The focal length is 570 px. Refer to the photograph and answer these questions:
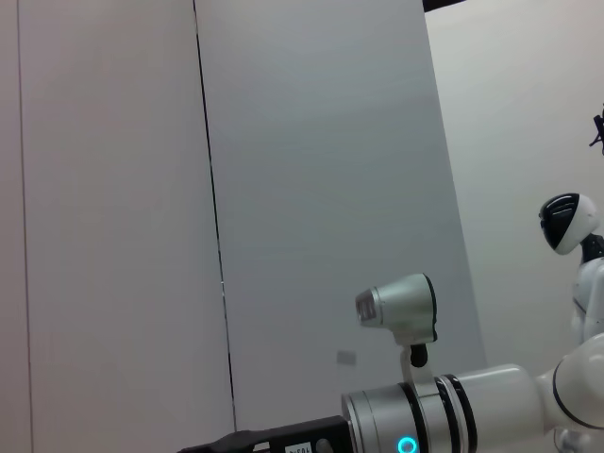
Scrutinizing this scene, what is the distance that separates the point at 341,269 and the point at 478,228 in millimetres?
1760

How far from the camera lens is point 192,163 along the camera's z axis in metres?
0.958

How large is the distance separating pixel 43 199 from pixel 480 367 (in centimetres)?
62.0

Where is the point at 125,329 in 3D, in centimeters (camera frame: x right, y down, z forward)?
(-21.3, 12.6, 72.4)

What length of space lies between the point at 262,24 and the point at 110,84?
34.6 centimetres

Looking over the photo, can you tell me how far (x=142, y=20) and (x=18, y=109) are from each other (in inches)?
13.31

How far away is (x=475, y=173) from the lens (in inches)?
100.09

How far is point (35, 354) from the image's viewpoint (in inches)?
23.21

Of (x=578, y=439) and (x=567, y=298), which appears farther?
(x=567, y=298)

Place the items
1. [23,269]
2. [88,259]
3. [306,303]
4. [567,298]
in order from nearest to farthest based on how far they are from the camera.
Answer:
[23,269], [88,259], [306,303], [567,298]

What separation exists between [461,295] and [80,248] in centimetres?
53.2

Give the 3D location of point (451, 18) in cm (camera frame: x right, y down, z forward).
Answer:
(72.1, -97.5, 268.1)

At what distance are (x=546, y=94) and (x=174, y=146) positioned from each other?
2.061 metres

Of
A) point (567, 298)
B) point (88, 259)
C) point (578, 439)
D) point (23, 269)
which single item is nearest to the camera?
point (23, 269)

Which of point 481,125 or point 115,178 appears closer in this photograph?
point 115,178

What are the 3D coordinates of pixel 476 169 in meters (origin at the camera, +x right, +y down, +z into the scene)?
(0.795, -0.263, 2.542)

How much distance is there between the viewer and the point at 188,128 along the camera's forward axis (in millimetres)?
965

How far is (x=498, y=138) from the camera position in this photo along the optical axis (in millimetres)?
2523

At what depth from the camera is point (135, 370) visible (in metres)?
0.729

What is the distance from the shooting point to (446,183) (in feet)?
2.893

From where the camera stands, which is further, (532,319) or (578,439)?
(532,319)

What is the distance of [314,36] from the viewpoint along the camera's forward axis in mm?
983

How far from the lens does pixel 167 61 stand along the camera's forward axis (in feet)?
3.096
